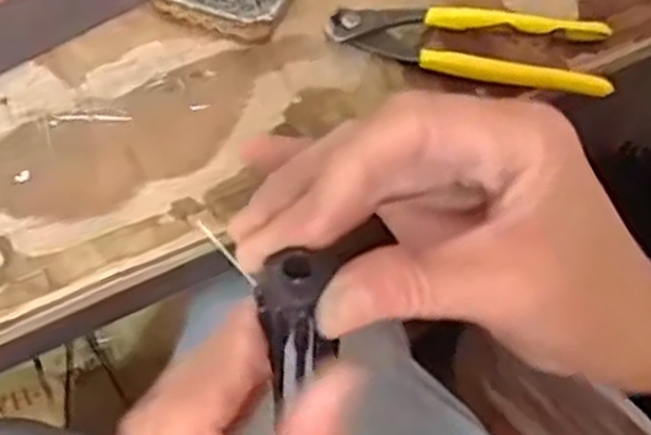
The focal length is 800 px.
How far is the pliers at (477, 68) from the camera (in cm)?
47.5
